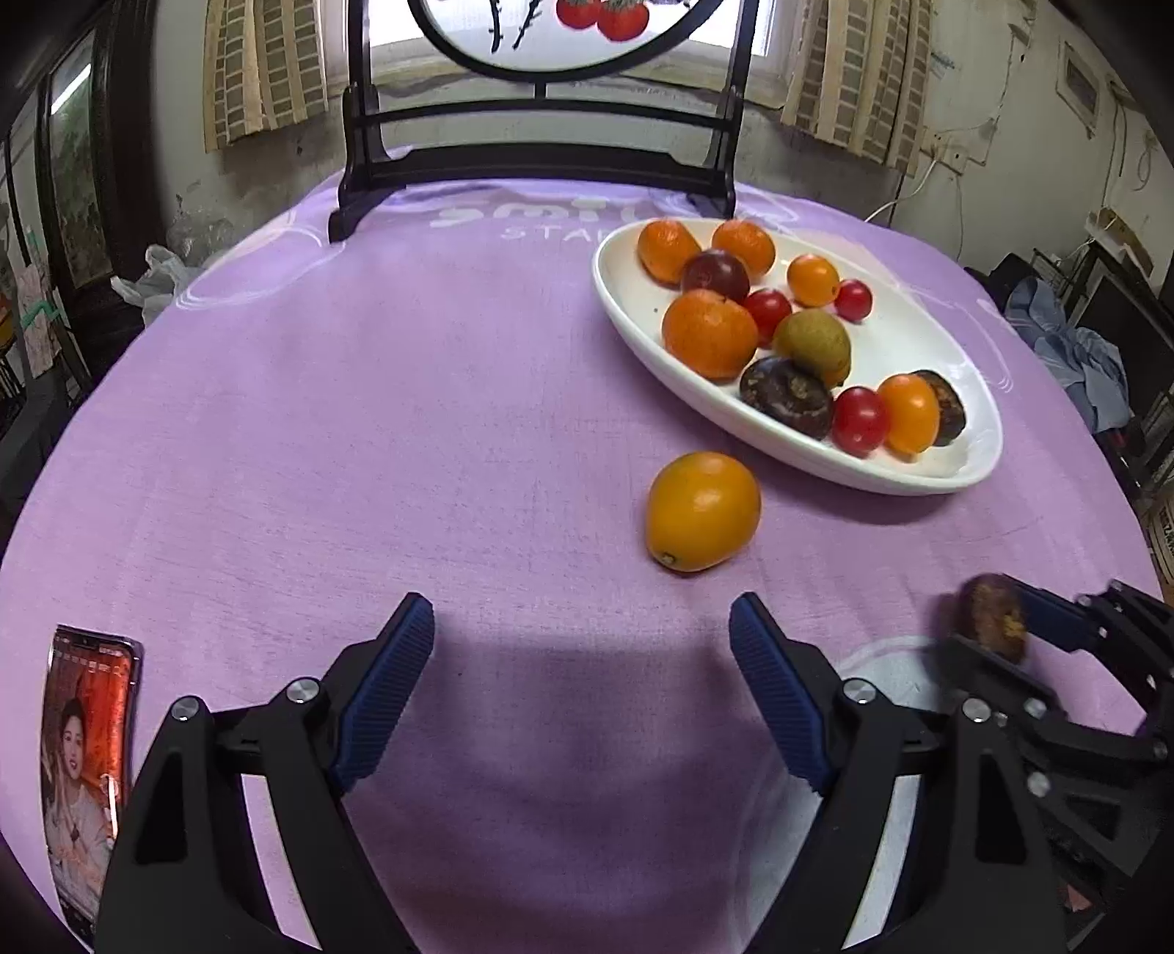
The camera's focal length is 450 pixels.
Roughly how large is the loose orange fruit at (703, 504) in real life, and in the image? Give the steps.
Actual span: about 3.8 cm
Edge pixels: (703, 451), (703, 571)
Apparent span = 571 - 451 = 120 px
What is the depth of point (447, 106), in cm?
28.6
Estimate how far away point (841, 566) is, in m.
0.15
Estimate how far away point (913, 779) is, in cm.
9.8
